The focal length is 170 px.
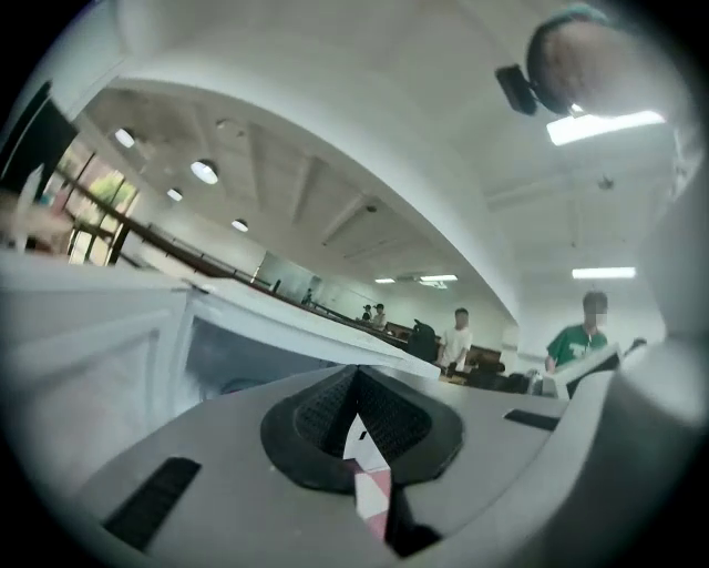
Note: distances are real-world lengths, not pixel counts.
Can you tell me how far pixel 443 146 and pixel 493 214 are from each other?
1474mm

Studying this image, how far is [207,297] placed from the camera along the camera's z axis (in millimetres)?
154

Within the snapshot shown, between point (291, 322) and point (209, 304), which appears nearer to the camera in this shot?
point (209, 304)

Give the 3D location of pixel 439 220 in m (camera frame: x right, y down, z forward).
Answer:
(0.894, -0.670, 1.627)

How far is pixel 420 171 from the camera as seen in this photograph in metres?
1.536

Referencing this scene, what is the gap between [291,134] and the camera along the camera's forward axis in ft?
3.561

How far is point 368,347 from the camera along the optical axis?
0.264 m

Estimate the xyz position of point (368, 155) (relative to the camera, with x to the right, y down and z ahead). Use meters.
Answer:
(0.111, -1.105, 1.256)

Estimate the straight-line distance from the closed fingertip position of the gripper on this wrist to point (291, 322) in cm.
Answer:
13.6

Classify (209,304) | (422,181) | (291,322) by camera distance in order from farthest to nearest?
(422,181)
(291,322)
(209,304)

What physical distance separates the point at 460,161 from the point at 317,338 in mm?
2921

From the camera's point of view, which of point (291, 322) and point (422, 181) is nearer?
point (291, 322)

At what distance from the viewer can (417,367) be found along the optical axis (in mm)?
296

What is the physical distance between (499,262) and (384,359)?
324.7 centimetres

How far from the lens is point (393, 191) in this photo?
53.93 inches

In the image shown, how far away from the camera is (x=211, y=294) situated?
0.156 metres

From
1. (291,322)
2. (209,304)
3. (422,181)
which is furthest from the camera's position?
(422,181)

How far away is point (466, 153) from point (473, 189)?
20.94 inches

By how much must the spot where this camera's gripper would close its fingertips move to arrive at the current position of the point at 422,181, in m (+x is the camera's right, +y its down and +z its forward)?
(0.698, -1.122, 1.433)

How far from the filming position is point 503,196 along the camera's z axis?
192.6 cm

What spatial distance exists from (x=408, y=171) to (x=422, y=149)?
1.718ft

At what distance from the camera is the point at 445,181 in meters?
1.734

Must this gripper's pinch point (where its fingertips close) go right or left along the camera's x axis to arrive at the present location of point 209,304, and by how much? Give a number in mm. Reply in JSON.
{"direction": "left", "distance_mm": 173}

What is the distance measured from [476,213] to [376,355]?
2735mm

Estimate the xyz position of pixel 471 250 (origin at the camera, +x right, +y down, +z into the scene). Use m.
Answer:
(1.507, -0.427, 1.916)
